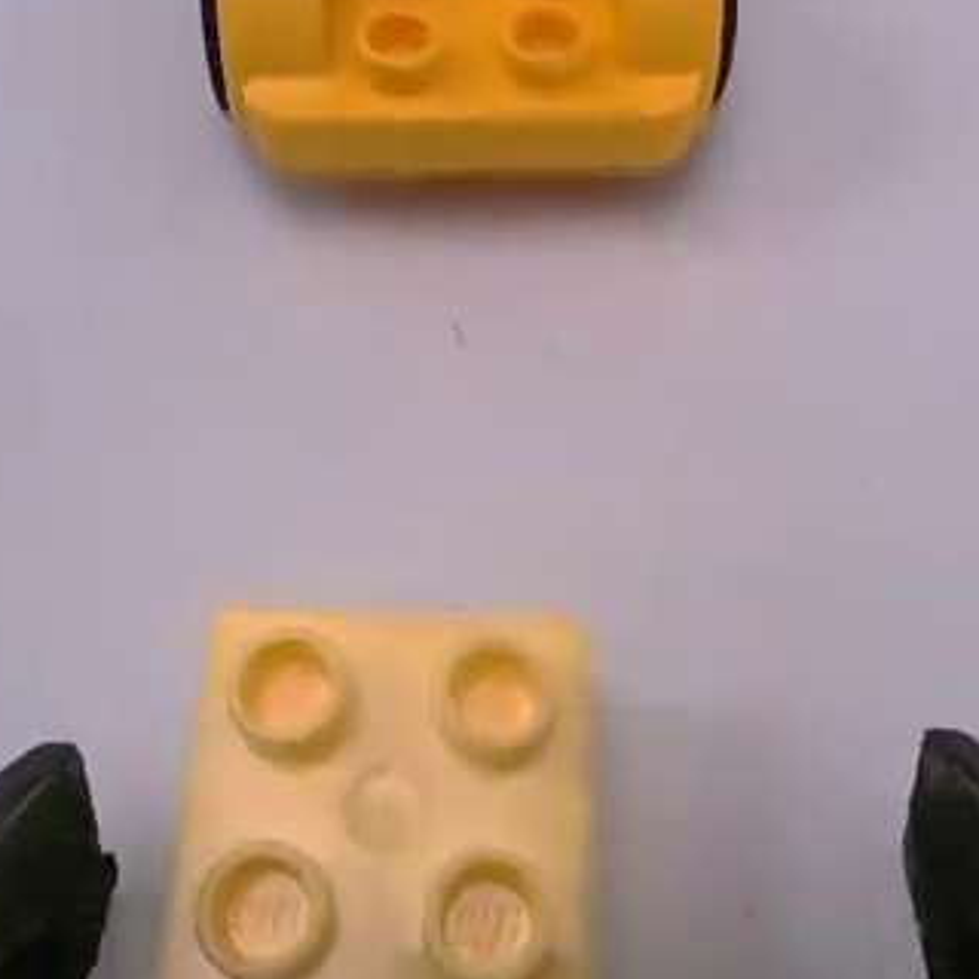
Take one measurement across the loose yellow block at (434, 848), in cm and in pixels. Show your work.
Real size ≈ 3.0 cm
Opposite edges: (178, 848), (595, 848)
Size in pixels = 595 − 178 = 417 px
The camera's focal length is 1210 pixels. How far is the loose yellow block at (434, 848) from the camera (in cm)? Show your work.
Distance = focal length × real size ÷ size in pixels = 1210 × 3.0 ÷ 417 = 8.7 cm
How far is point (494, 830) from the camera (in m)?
0.087
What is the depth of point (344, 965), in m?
0.083
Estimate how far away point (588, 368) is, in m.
0.136
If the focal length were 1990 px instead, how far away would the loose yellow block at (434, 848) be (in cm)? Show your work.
Distance = focal length × real size ÷ size in pixels = 1990 × 3.0 ÷ 417 = 14.3 cm
